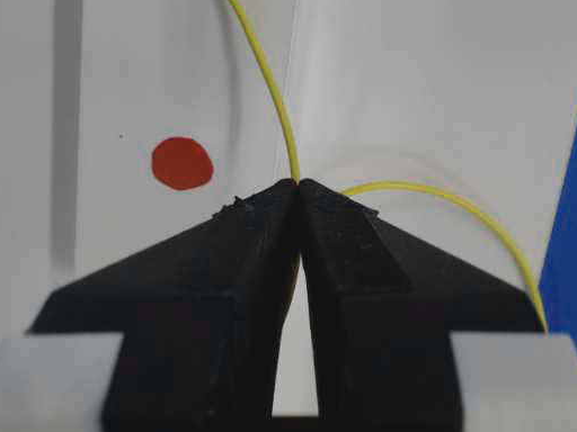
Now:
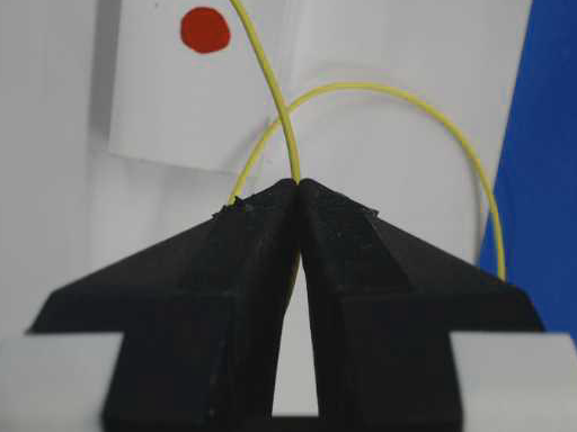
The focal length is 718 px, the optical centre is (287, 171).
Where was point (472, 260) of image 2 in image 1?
hidden
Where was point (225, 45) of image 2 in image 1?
[207, 181]
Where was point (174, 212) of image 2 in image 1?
hidden
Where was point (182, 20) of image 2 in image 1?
[153, 153]
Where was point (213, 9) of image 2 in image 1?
[191, 139]
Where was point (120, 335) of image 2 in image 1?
on the gripper
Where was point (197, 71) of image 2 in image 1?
[176, 210]
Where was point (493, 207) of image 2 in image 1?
hidden
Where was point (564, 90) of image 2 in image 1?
out of view
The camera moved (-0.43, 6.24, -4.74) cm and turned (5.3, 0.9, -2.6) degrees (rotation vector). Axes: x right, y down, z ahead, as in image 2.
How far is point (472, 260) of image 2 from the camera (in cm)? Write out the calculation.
In image 1: hidden, so can't triangulate
Depth by eye ≈ 28.8 cm
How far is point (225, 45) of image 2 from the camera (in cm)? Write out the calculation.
In image 1: (207, 181)
Lens distortion: small
Without the rotation = (207, 181) rotated by (-5.3, -0.9, 2.6) degrees = (193, 244)
Disparity in y = 244 − 45 = 199 px
Pixels from centre = 244 − 171 = 73 px
Depth = (focal length × move down − pixels from centre × move ahead) ÷ disparity = (718 × 6.24 − 73 × (-4.74)) ÷ 199 = (4480.32 − (-346.02)) ÷ 199 = 4826.34 ÷ 199 = 24.3 cm
